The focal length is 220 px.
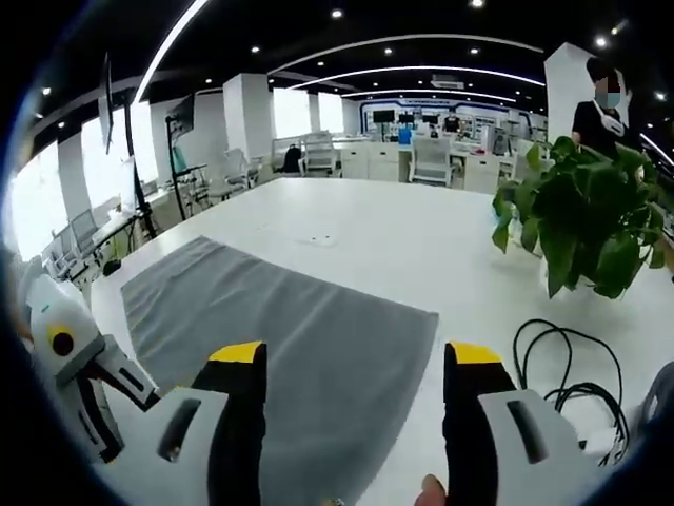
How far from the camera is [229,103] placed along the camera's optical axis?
357.8cm

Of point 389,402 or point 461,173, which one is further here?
point 461,173

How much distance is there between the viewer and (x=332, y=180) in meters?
1.073

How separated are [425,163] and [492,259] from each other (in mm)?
2292

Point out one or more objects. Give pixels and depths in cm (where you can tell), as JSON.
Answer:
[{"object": "potted plant", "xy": [579, 221]}, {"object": "towel", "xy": [284, 328], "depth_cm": 30.1}]

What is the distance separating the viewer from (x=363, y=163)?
107.20 inches

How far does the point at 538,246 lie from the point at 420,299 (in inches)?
13.23

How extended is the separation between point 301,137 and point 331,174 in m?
0.696

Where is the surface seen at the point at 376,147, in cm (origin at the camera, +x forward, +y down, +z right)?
(256.4, -123.4, 34.7)

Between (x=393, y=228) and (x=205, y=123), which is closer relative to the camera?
(x=393, y=228)

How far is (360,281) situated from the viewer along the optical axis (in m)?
0.386

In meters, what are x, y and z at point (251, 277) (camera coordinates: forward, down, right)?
(0.413, 0.062, -0.194)

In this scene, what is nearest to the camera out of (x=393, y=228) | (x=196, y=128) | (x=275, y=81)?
(x=393, y=228)

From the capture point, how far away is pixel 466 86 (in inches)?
182.85

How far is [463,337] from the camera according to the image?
0.258m

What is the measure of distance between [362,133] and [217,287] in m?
6.922

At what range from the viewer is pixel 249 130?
150.37 inches

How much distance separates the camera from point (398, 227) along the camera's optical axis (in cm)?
56.4
